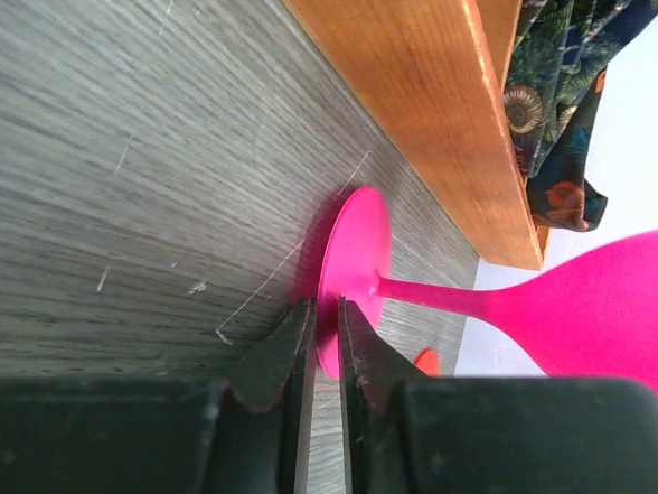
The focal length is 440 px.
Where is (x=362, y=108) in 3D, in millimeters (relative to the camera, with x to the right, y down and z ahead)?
(13, -52, 167)

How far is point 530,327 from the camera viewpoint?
0.12 m

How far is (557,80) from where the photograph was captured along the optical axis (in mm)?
156

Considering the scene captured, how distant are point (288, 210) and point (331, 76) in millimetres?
48

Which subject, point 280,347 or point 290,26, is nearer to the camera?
point 280,347

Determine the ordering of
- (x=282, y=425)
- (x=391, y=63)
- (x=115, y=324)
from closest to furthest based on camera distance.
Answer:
(x=282, y=425) < (x=115, y=324) < (x=391, y=63)

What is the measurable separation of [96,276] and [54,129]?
2.8 cm

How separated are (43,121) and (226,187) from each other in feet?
0.15

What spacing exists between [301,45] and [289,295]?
0.08 metres

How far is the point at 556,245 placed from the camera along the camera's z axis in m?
0.40

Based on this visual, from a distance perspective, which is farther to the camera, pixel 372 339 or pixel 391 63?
pixel 391 63

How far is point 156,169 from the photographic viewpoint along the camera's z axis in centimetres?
9.6

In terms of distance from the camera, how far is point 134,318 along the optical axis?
96 millimetres

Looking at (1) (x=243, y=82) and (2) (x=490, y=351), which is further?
(2) (x=490, y=351)

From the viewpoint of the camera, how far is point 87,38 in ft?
0.26

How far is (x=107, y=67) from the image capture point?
8.4cm

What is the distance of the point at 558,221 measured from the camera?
0.771ft

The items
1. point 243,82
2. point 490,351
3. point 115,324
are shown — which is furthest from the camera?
point 490,351

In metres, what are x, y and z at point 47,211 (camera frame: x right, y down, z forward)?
(-0.050, -0.006, 0.078)

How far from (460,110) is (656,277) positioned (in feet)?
0.26

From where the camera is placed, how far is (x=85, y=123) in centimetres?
8.2

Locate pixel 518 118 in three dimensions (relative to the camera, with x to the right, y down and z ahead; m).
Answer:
(0.072, -0.049, 0.167)

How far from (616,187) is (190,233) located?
412 mm
